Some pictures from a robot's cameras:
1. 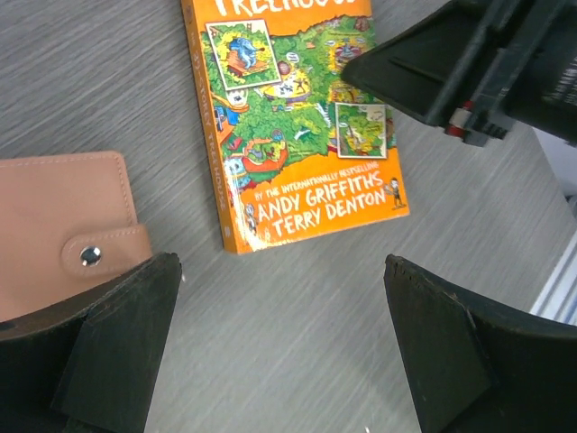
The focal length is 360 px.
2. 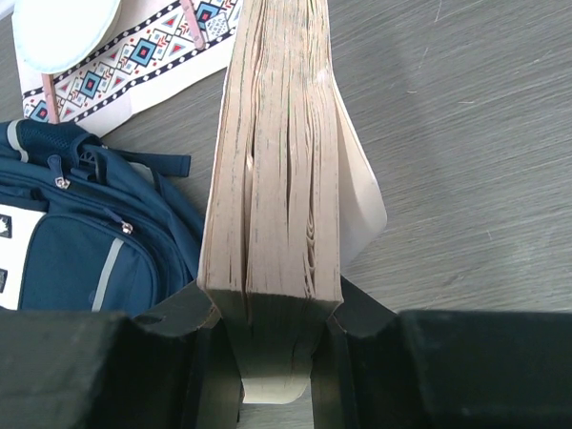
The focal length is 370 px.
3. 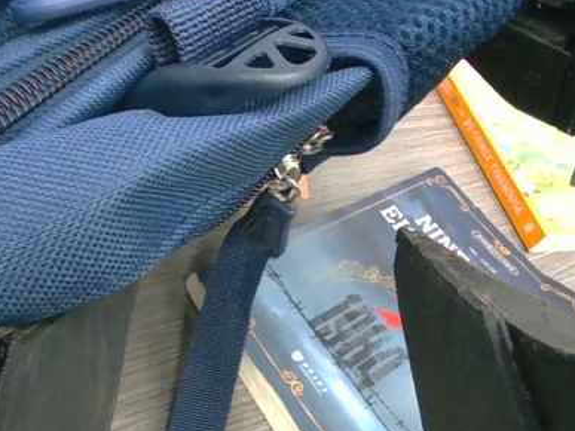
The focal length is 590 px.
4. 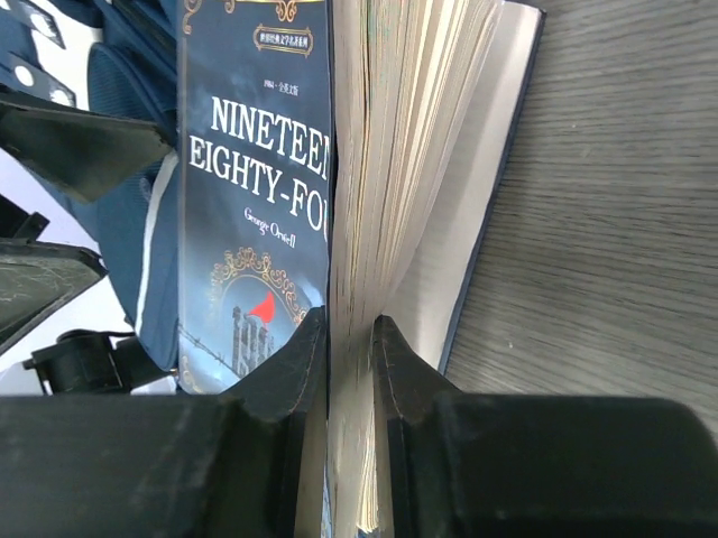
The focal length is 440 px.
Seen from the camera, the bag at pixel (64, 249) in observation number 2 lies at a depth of 36 centimetres.
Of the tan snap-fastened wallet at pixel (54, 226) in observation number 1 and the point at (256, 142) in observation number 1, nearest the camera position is the tan snap-fastened wallet at pixel (54, 226) in observation number 1.
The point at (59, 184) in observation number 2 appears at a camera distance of 38 centimetres.
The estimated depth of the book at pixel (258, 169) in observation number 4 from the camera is 16 centimetres.
